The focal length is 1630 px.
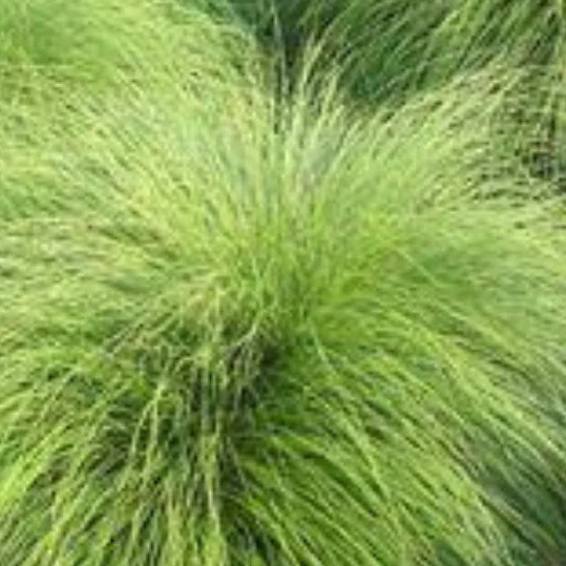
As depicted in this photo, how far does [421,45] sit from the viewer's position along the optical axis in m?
3.81

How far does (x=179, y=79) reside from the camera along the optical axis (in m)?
3.50

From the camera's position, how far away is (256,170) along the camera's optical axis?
3.00m

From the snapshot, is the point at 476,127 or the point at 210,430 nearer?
the point at 210,430

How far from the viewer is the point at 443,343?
2.65m

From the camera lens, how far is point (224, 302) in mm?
2688

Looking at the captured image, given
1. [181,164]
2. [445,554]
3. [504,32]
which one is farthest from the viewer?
[504,32]

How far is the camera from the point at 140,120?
10.3 ft

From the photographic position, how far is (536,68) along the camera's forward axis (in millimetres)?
3632

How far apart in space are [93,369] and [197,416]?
0.60 ft

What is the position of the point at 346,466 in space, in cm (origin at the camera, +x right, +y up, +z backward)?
(10, -28, -249)

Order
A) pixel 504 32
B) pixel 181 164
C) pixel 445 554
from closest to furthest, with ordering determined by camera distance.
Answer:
pixel 445 554
pixel 181 164
pixel 504 32

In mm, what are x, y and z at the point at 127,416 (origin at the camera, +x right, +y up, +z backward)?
(-246, -211, -2597)

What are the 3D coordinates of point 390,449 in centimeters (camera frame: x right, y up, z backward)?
(17, -26, -253)

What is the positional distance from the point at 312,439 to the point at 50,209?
0.75 meters

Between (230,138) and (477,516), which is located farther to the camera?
(230,138)

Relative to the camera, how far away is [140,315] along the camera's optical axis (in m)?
2.68

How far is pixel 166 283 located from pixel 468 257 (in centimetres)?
53

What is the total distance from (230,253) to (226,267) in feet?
0.14

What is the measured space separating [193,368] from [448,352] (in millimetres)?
413

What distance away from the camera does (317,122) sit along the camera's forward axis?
3.16 metres

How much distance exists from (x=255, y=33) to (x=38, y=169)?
1.32 m
